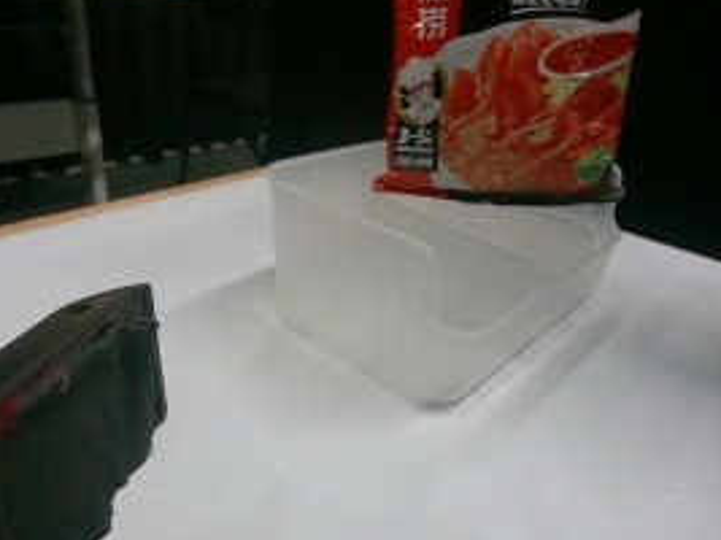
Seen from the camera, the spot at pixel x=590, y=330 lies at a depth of 15 in.
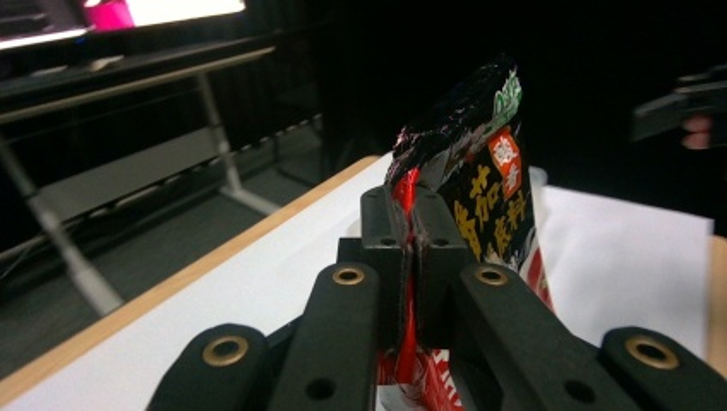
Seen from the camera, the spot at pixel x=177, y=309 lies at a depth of 17 in.
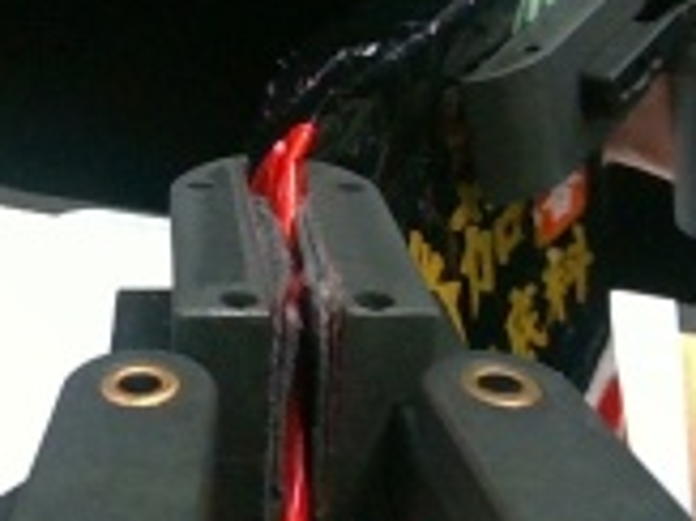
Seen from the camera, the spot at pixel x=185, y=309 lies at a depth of 3 in.
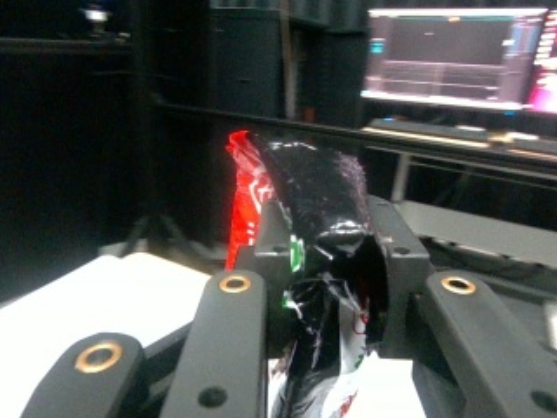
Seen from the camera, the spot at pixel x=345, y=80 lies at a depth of 75 in.
